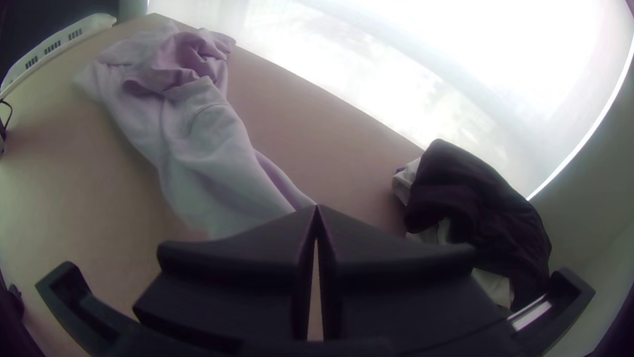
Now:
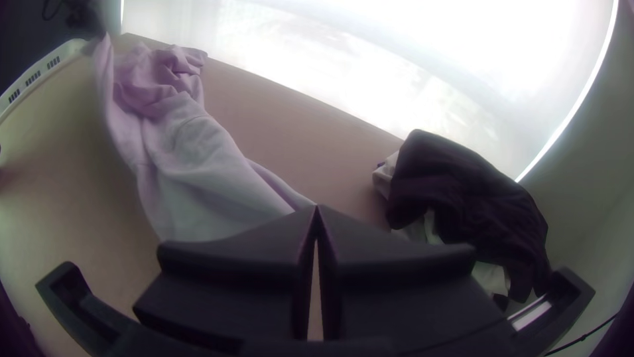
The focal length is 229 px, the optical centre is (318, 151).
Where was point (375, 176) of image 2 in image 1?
[394, 180]
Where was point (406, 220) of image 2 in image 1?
[422, 226]
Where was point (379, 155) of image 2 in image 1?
[398, 160]
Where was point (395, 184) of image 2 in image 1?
[415, 190]
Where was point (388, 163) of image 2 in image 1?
[409, 169]
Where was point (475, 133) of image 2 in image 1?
[490, 150]
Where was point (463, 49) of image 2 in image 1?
[487, 66]
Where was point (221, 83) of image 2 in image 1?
[248, 73]
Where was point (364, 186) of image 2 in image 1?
[382, 189]
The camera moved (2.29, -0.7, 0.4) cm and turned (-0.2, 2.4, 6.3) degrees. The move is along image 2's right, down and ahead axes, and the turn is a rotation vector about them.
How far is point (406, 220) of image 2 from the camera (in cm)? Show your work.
In image 1: (422, 226)
Lens distortion: too large to triangulate
Depth by eye ≈ 26.1 cm
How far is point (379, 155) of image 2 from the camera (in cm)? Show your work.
In image 1: (398, 160)
Lens distortion: small
Without the rotation = (398, 160) rotated by (0.2, -2.4, -6.3) degrees = (388, 151)
Parallax in x = 388 - 379 = 9 px, too small to triangulate
Depth by eye ≈ 43.0 cm
